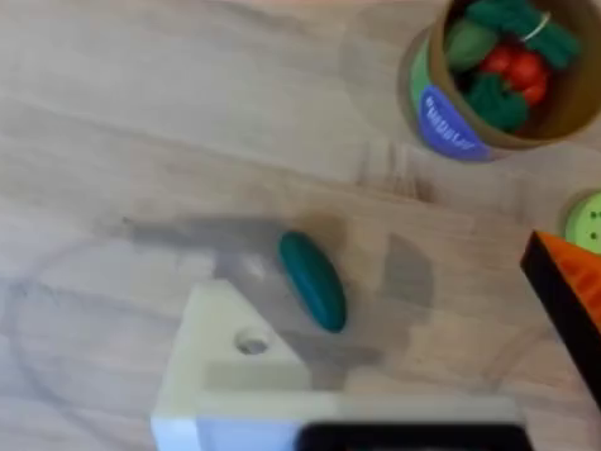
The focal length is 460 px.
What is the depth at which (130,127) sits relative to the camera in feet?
1.248

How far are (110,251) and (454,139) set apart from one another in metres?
0.286

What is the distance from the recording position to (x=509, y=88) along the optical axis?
0.364 meters

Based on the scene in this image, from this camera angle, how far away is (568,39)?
34.5 centimetres

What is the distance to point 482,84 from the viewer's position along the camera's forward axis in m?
0.355

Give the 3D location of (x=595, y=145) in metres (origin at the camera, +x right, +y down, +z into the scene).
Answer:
(0.282, -0.077, 0.436)

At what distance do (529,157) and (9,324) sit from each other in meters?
0.462

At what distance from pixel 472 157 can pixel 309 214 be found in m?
0.147

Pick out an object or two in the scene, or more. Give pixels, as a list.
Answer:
- plain white holder [239,351]

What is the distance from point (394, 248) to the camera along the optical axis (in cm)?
40.0

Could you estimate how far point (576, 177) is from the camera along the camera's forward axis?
43.0cm

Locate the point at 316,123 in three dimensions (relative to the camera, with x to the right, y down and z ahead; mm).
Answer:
(14, -88, 401)

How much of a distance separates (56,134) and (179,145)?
0.313ft

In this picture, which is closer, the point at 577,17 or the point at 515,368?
the point at 577,17

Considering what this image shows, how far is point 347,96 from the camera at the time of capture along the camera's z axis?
1.337 feet

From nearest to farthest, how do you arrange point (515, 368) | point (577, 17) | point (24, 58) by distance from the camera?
1. point (577, 17)
2. point (24, 58)
3. point (515, 368)

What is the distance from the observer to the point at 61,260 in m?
0.364

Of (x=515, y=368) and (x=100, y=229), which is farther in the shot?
(x=515, y=368)
